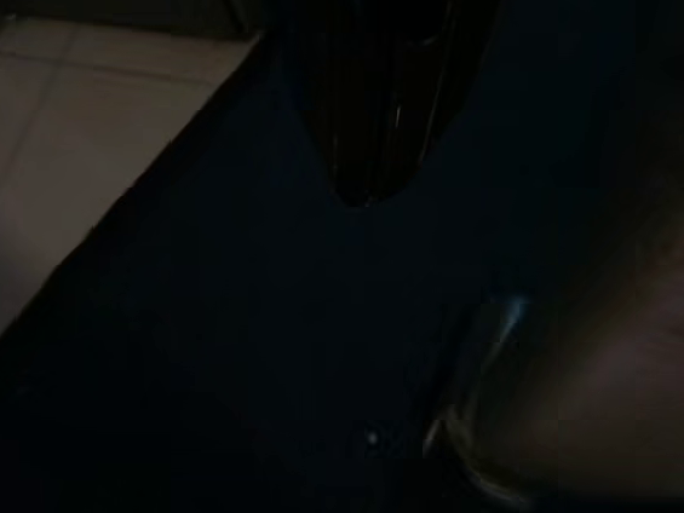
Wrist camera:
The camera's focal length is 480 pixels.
Query: how far point (219, 103) from point (171, 59)
Answer in centimetres. Format: JSON
Result: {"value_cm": 15.6}
Query: camera to point (23, 229) distance pls
Answer in centimetres. Format: JSON
Result: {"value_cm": 73.8}
Query: How far is point (51, 107) from where the picture was taken? Answer in centimetres. Format: JSON
Result: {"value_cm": 80.0}
Query: depth from camera for point (34, 86)
Answer in centimetres. Format: JSON
Result: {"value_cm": 82.0}
Query: Please tell me the depth of point (27, 102) as seen from the camera. Answer in centimetres. Format: JSON
Result: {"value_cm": 81.2}
Query: What's the camera's distance to point (237, 9)? Answer in centimetres. Format: JSON
Result: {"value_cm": 73.2}
Query: What distance is point (171, 59) from the camera at? Answer in centimetres. Format: JSON
Result: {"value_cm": 80.2}
Query: What is the direct line distance between point (27, 102) and point (23, 229)? Answer in centimetres. Format: JSON
Result: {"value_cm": 24.6}
